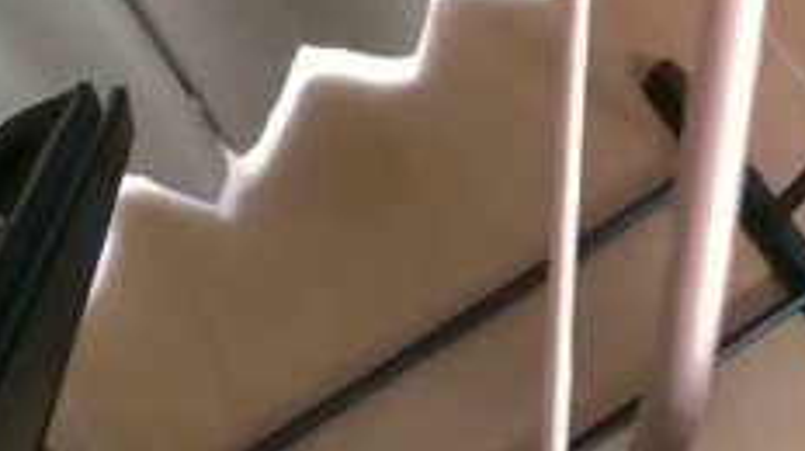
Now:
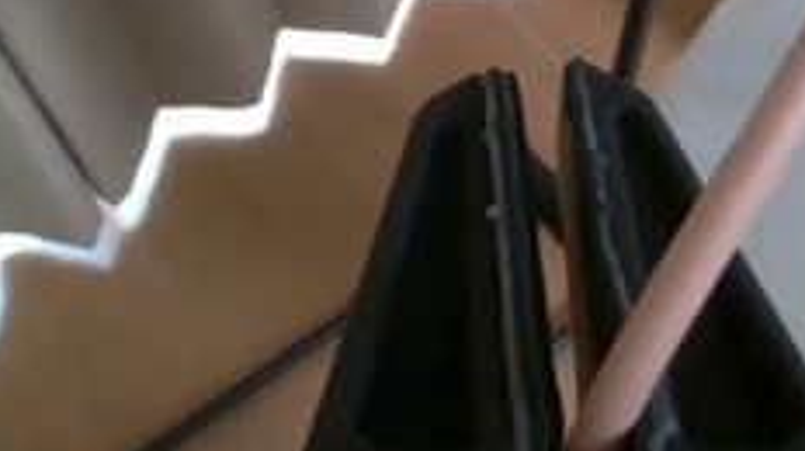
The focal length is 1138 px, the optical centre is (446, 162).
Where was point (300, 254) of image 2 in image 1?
[447, 216]
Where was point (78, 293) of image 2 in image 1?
[197, 245]
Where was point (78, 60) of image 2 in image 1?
[223, 13]
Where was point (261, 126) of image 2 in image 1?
[413, 73]
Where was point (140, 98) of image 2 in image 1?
[280, 38]
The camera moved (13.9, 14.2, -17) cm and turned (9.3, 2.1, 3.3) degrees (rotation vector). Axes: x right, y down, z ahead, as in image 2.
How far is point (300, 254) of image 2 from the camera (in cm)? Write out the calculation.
Match in image 1: (447, 216)
Lens distortion: small
Without the rotation = (447, 216) rotated by (-9.3, -2.1, -3.3) degrees = (413, 405)
Parallax in y = 405 - 254 = 151 px
Pixels from centre = 405 - 162 = 243 px
Depth = (focal length * move down - pixels from centre * move ahead) / parallax = (1138 * 14.2 - 243 * (-17)) / 151 = (16159.6 - (-4131)) / 151 = 20290.6 / 151 = 134.4 cm
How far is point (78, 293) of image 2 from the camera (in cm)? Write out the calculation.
Match in image 1: (197, 245)
Lens distortion: small
Without the rotation = (197, 245) rotated by (-9.3, -2.1, -3.3) degrees = (156, 452)
Parallax in y = 452 - 293 = 159 px
Pixels from centre = 452 - 162 = 290 px
Depth = (focal length * move down - pixels from centre * move ahead) / parallax = (1138 * 14.2 - 290 * (-17)) / 159 = (16159.6 - (-4930)) / 159 = 21089.6 / 159 = 132.6 cm
